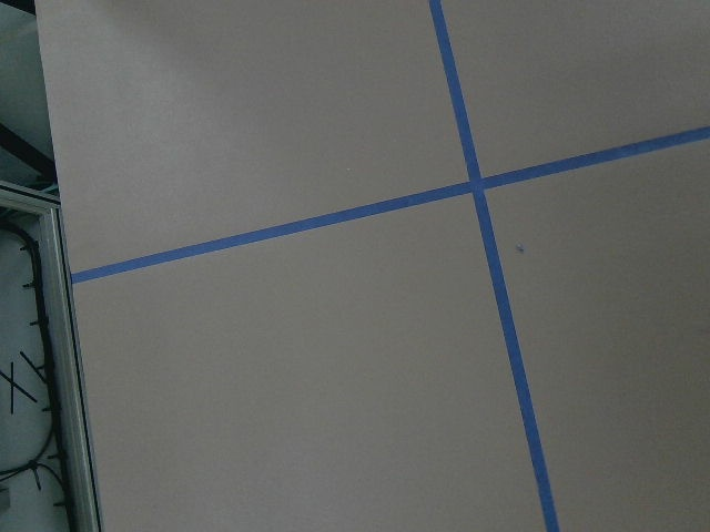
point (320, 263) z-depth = 44 cm
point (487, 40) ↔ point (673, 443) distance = 36 cm
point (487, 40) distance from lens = 44 cm
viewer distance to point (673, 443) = 40 cm
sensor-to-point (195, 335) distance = 45 cm
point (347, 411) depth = 43 cm
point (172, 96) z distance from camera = 47 cm
